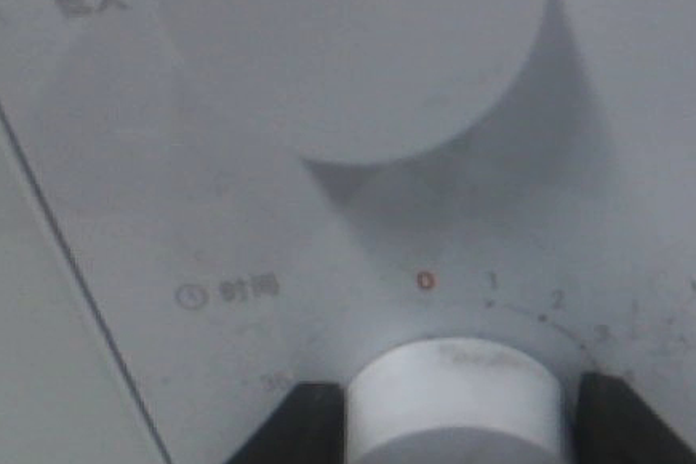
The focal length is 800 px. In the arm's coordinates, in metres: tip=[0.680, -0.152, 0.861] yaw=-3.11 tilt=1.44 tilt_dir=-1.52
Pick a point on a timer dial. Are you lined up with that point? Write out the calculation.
Timer dial: pixel (349, 7)
Spot straight below the gripper: (454, 438)
Error right in the picture ≈ -0.001 m
Error up in the picture ≈ -0.015 m (as if seen from straight overhead; perspective puts the point's pixel above the landing spot)
Picture right, in the arm's axes = (cos(yaw), sin(yaw)) = (cos(-3.11), sin(-3.11)) = (-1.000, -0.032)
Picture up, in the arm's axes = (-sin(yaw), cos(yaw)) = (0.032, -1.000)
Move = error right × picture right + error up × picture up = -0.001 × (-1.000, -0.032) + (-0.015) × (0.032, -1.000) = (0.001, 0.015) m
Goal = tip + move = (0.680, -0.152) + (0.001, 0.015) = (0.681, -0.137) m
Distance to move = √(0.001² + 0.015²) = 0.015 m
Lined up (within 0.02 m)? 0.015 < 0.02, so yes
